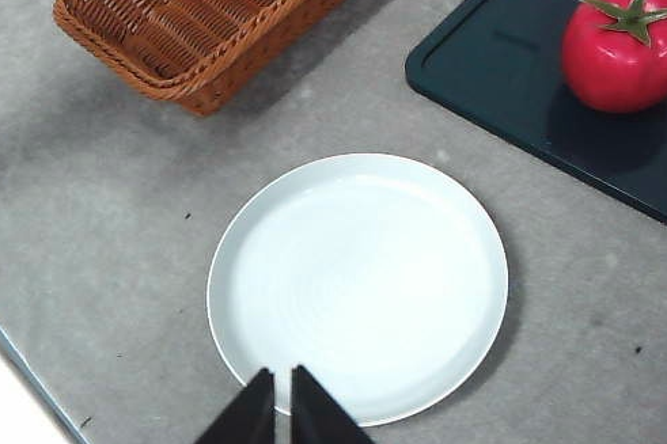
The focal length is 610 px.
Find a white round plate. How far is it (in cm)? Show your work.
Pixel: (360, 269)
Endpoints: (212, 264), (503, 310)
Size in pixels = √((503 − 212)² + (310 − 264)²) = 295 px
Physical size ≈ 18.3 cm
Depth = focal length × physical size ÷ size in pixels = 610 × 18.3 ÷ 295 = 37.8 cm
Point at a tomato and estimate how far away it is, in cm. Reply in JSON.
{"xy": [632, 37], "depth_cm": 35.5}
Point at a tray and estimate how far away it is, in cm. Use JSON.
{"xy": [488, 64], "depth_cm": 44.9}
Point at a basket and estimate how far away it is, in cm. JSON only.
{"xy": [185, 44], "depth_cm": 53.8}
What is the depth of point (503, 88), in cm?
43.5
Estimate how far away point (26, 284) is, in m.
0.461
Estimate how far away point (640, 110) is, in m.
0.399
